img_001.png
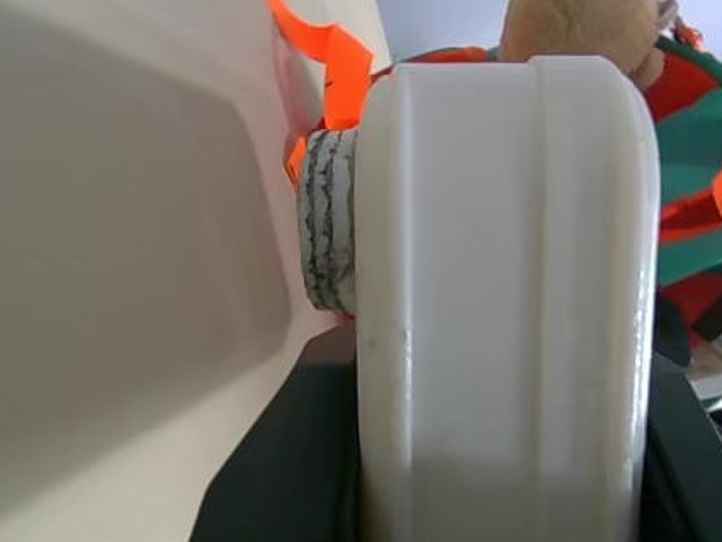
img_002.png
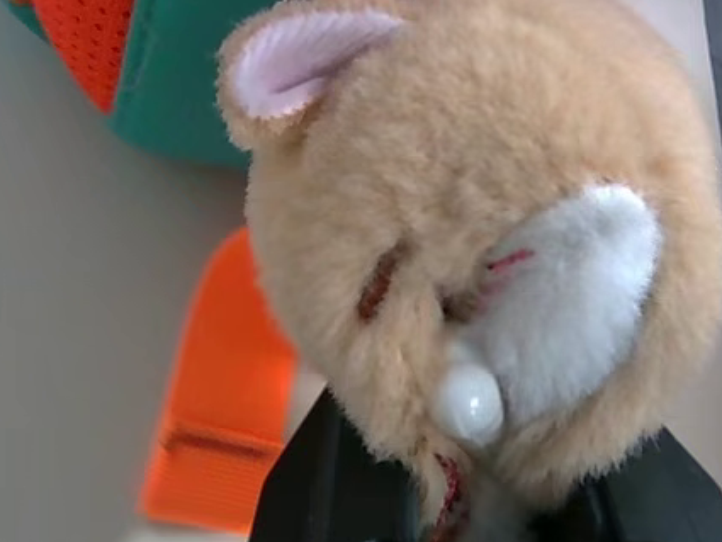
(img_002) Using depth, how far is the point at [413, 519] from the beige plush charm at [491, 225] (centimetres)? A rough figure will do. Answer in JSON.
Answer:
{"answer_cm": 3}
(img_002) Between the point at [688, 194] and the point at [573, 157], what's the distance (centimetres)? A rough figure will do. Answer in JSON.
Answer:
{"answer_cm": 1}
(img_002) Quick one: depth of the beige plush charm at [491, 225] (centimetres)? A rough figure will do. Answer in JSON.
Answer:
{"answer_cm": 6}
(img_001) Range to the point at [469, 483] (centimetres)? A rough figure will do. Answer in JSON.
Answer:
{"answer_cm": 6}
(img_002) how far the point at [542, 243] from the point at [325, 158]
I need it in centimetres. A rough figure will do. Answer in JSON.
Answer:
{"answer_cm": 2}
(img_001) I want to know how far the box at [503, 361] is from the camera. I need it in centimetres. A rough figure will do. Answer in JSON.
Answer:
{"answer_cm": 6}
